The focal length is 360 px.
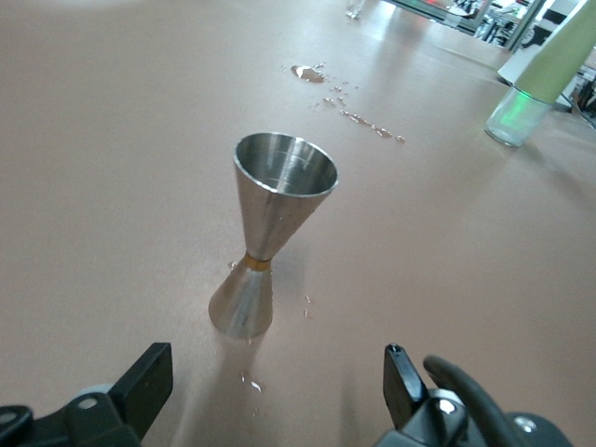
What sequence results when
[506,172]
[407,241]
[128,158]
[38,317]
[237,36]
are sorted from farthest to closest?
1. [237,36]
2. [506,172]
3. [407,241]
4. [128,158]
5. [38,317]

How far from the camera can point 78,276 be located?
217 mm

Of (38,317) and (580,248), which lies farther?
(580,248)

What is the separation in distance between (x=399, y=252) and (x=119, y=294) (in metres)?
0.228

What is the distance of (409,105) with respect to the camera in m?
0.635

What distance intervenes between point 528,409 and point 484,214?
0.237 m

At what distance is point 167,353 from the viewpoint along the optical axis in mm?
146

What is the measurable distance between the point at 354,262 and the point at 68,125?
0.911 ft

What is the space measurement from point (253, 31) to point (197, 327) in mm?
631

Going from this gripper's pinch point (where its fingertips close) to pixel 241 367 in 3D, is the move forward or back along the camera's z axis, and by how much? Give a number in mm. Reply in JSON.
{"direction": "forward", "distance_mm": 43}

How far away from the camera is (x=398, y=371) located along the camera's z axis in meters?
0.127

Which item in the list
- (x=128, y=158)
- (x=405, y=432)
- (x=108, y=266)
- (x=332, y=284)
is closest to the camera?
(x=405, y=432)

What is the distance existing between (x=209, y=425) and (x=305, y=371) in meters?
0.063

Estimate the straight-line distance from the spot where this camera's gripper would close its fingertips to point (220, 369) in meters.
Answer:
0.055

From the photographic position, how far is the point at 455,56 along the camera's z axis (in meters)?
1.105

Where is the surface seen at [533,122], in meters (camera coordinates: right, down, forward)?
(0.395, -0.179, 0.608)

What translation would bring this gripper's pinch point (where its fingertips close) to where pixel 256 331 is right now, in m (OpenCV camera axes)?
(-0.017, 0.003, 0.060)

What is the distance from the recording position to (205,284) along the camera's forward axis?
0.790ft

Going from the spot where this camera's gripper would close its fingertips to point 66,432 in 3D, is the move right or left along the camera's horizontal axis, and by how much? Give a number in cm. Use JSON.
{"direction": "left", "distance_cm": 5.2}

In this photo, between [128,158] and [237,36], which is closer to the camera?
[128,158]

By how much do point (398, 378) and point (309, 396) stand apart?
0.096 meters

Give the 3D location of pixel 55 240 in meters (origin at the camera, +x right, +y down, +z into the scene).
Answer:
(-0.158, 0.008, 0.230)

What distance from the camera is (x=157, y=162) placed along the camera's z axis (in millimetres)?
317

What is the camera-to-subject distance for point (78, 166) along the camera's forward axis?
0.285 m

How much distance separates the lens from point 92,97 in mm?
360

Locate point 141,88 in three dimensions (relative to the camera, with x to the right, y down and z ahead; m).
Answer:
(-0.178, -0.154, 0.399)

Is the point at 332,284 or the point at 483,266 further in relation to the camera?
the point at 483,266
